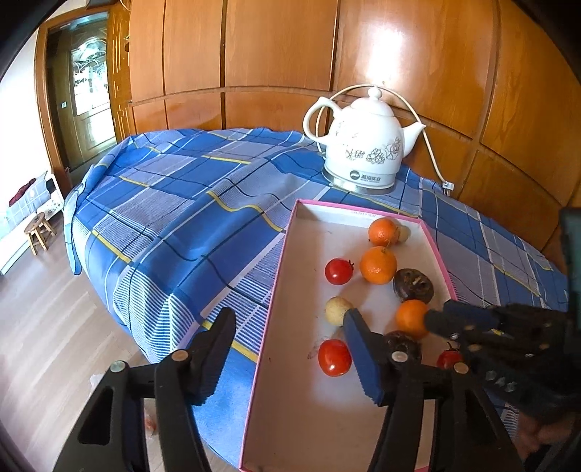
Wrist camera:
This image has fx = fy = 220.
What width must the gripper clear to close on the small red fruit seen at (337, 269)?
Somewhere near 2.9 cm.
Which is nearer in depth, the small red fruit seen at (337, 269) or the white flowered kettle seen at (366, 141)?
It looks like the small red fruit is nearer.
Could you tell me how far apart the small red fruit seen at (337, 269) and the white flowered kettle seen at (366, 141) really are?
Roughly 23.9 cm in a straight line.
